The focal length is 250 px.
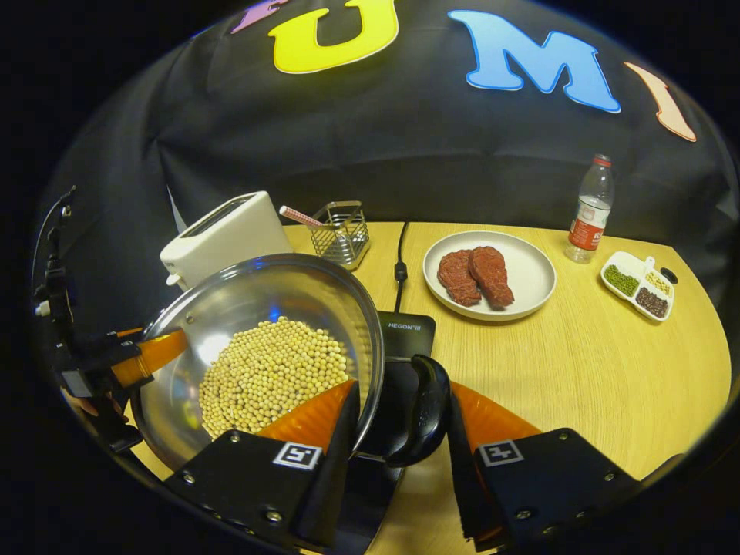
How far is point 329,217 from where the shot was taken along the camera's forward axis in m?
0.478

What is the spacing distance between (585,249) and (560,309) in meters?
0.160

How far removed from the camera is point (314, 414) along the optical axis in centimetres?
9.8

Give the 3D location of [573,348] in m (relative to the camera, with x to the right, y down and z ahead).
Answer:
(0.252, 0.101, 0.220)

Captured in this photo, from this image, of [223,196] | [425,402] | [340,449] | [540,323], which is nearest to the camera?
[340,449]

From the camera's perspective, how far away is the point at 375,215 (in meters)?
0.552

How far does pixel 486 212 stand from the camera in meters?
0.464

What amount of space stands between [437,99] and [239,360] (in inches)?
21.44

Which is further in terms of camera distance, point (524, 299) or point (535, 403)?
point (524, 299)

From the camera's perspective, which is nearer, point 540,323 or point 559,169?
point 540,323

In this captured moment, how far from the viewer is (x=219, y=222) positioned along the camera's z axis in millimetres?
283

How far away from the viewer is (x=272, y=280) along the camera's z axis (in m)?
0.244

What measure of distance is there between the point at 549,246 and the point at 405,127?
38.4 cm

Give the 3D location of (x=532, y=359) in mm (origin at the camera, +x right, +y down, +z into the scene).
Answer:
(190, 111, 231)

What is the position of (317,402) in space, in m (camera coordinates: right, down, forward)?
(-0.029, 0.072, 0.110)

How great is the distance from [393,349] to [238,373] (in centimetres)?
15.5

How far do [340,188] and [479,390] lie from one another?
20.07 inches

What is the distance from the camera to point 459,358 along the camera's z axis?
26.2 cm

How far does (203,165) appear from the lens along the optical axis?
1.557ft

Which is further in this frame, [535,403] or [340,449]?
[535,403]

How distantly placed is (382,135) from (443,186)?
174 mm

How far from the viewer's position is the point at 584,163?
0.296 m

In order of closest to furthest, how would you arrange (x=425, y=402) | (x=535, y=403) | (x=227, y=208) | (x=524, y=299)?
(x=425, y=402), (x=535, y=403), (x=524, y=299), (x=227, y=208)
